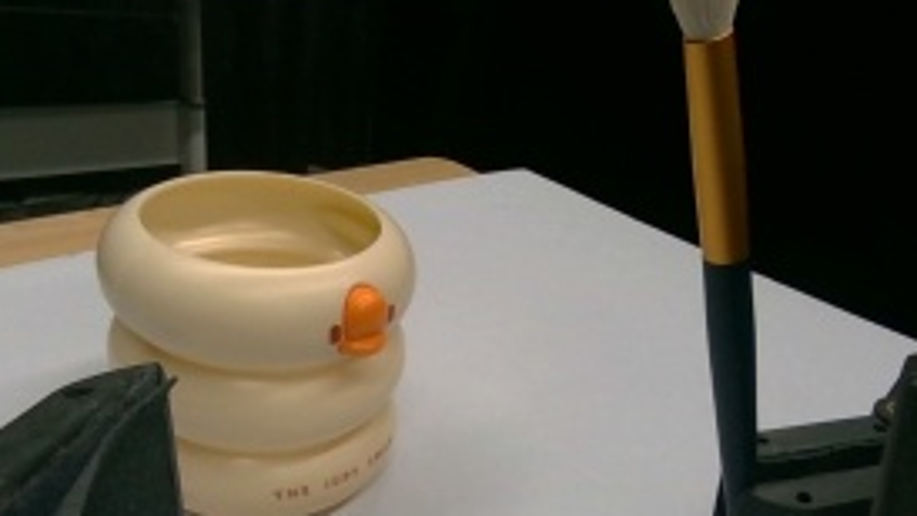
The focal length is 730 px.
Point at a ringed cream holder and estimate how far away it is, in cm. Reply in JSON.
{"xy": [286, 336], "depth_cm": 21.2}
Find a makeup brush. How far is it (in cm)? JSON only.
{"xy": [717, 159], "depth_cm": 10.8}
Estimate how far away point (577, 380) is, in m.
0.373
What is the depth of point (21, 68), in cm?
145.1
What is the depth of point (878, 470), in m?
0.154
